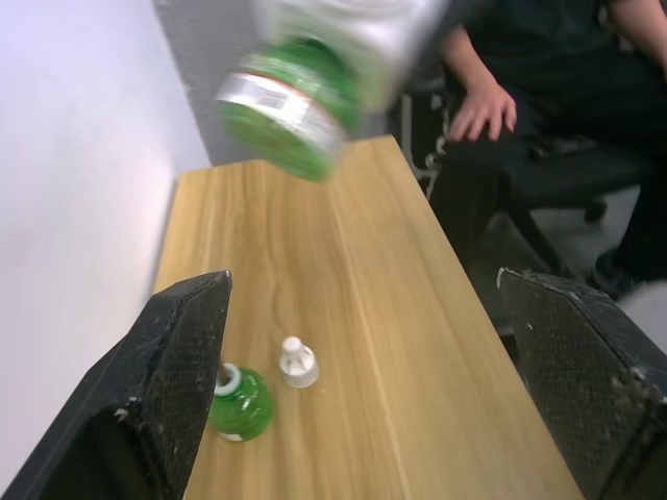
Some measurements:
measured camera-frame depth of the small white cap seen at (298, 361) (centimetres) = 29.8
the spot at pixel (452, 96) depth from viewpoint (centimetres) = 89.4
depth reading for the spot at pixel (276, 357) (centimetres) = 32.8
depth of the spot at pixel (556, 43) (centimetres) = 86.6
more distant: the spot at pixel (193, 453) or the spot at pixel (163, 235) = spot at pixel (163, 235)
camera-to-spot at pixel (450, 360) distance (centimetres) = 30.7
